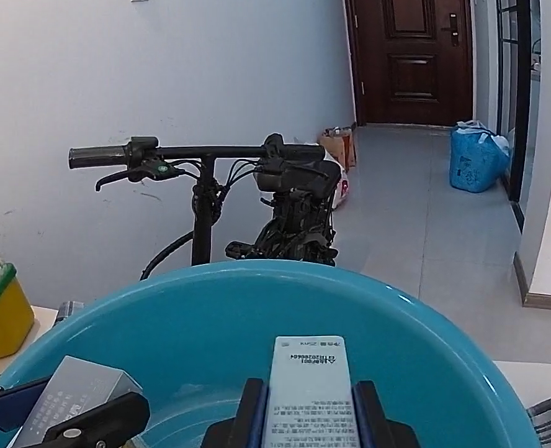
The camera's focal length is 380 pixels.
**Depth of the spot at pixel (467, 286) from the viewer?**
About 1.45 meters

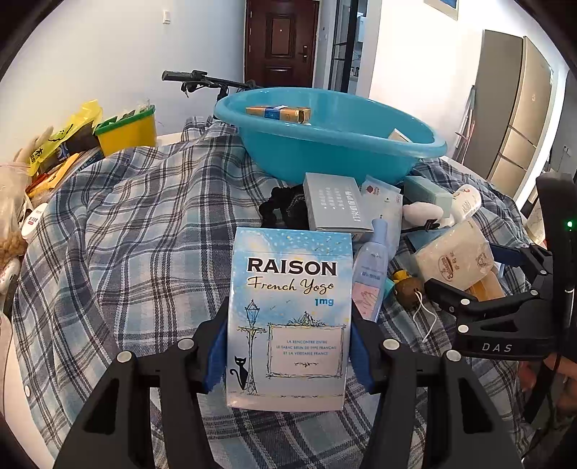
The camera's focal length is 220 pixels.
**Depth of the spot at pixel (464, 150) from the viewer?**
About 1.13 meters

